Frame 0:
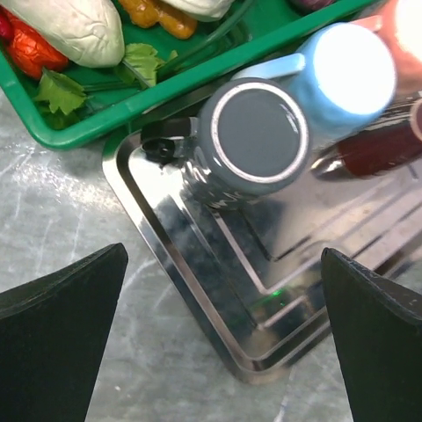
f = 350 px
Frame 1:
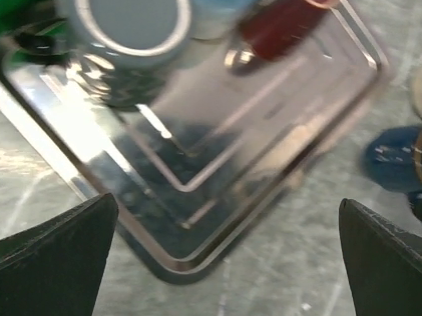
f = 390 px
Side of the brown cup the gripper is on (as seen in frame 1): left
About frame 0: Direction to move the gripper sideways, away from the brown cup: left.
